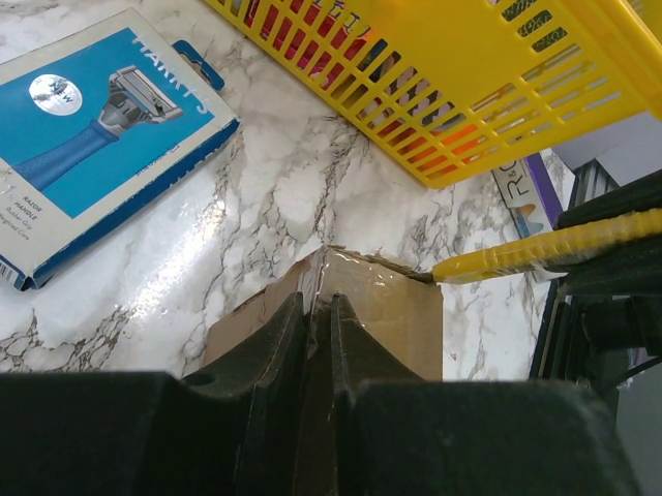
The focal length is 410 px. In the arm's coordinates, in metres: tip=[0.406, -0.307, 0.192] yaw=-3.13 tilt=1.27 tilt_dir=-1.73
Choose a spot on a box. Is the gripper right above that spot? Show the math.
Box: pixel (109, 118)
Going straight down, the gripper lands at: (316, 303)
Error right in the picture ~ -0.091 m
Error up in the picture ~ 0.153 m
Picture right, in the arm's axes = (cos(yaw), sin(yaw)) = (cos(-3.13), sin(-3.13)) = (-1.000, -0.012)
Picture up, in the arm's axes = (-sin(yaw), cos(yaw)) = (0.012, -1.000)
Move = error right * picture right + error up * picture up = -0.091 * (-1.000, -0.012) + 0.153 * (0.012, -1.000) = (0.093, -0.152) m
New position = tip + move = (0.406, -0.307) + (0.093, -0.152) = (0.499, -0.459) m
Distance to move = sqrt(0.093**2 + (-0.152)**2) = 0.178 m
Lined up (within 0.02 m)? 0.178 >= 0.02, so no
